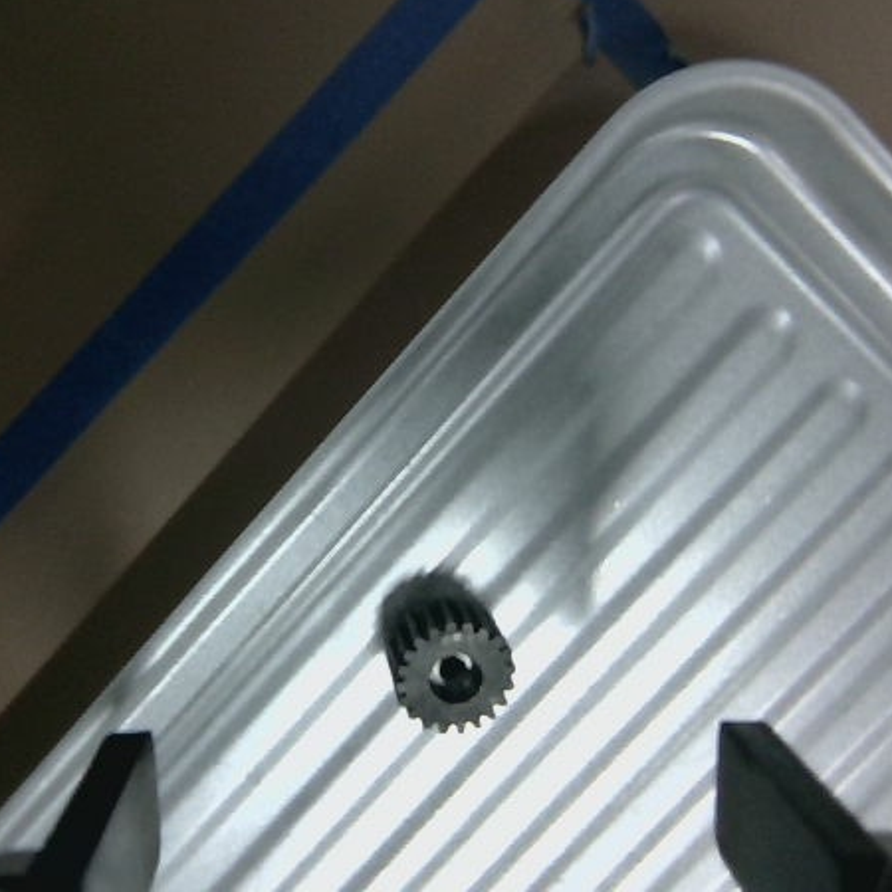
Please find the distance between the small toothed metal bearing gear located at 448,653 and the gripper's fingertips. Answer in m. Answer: ~0.017m
